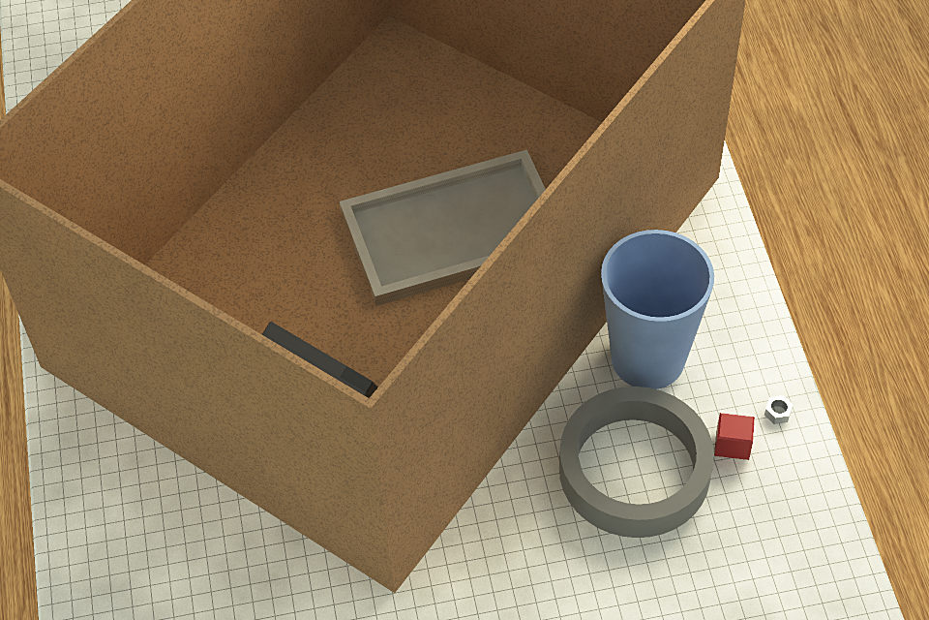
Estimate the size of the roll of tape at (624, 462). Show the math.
True size ≈ 9.7 cm
Opposite edges: (559, 462), (712, 462)
Size in pixels = 712 - 559 = 153 px
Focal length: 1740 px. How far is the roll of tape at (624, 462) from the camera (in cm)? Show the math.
Distance = focal length * true size / size in pixels = 1740 * 9.7 / 153 = 110.3 cm
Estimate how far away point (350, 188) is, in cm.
126.9
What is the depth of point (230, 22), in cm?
117.9
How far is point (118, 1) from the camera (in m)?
1.387
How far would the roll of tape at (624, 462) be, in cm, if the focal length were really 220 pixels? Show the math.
Distance = focal length * true size / size in pixels = 220 * 9.7 / 153 = 13.9 cm
